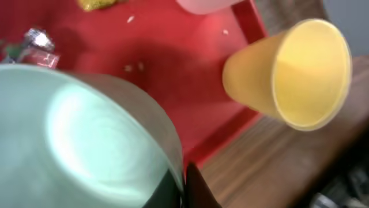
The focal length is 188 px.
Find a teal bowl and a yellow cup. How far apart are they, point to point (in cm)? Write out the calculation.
Teal bowl: at (86, 144), depth ≈ 10.5 cm
Yellow cup: at (300, 75), depth ≈ 16.4 cm
Offset in the image plane ≈ 16.5 cm
Depth offset = 16.4 − 10.5 = 5.9 cm
Straight-line distance = √(offset in the image plane² + depth offset²) = √(16.5² + 5.9²) = 17.5 cm
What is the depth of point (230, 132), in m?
0.20
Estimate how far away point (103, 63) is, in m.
0.17
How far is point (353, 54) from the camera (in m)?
0.24
